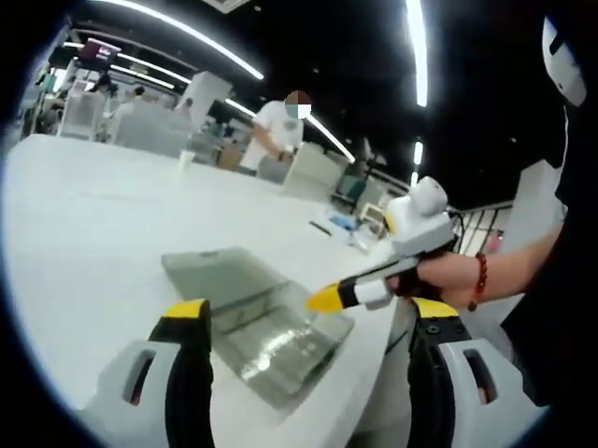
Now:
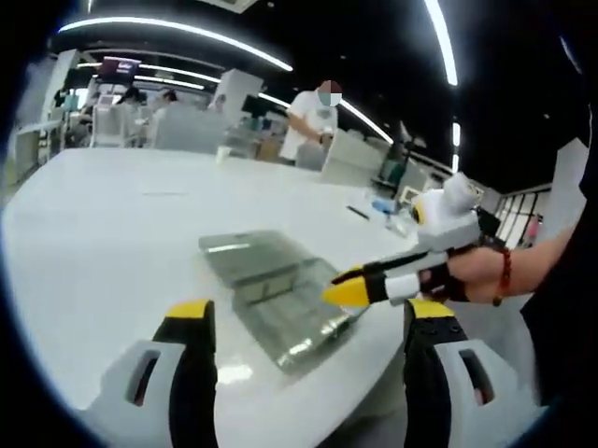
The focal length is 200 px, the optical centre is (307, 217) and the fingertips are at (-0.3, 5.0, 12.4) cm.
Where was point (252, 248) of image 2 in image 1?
[220, 270]
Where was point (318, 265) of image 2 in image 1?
[290, 288]
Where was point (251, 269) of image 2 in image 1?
[222, 293]
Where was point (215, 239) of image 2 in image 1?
[179, 257]
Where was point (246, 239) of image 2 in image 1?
[212, 258]
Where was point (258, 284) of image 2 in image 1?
[231, 311]
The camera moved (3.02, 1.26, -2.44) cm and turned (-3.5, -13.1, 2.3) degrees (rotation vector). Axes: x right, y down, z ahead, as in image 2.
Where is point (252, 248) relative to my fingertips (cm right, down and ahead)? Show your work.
In image 1: (220, 270)
Lens distortion: too large to triangulate
Depth by eye ≈ 32.7 cm
Right of the camera ≈ -9.3 cm
Down from the camera ≈ 5.3 cm
Offset = (right, down, depth) − fingertips = (-9.3, 5.3, 32.7) − (-0.3, 5.0, 12.4) = (-9.0, 0.3, 20.3) cm
If I closed now, would that point be between the fingertips? no
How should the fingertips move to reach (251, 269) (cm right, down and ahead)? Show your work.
In image 1: (222, 293)
Lens distortion: too large to triangulate
Depth by eye ≈ 26.9 cm
Right of the camera ≈ -7.9 cm
Down from the camera ≈ 7.3 cm
Offset = (right, down, depth) − fingertips = (-7.9, 7.3, 26.9) − (-0.3, 5.0, 12.4) = (-7.6, 2.3, 14.5) cm
If I closed now, would that point be between the fingertips? no
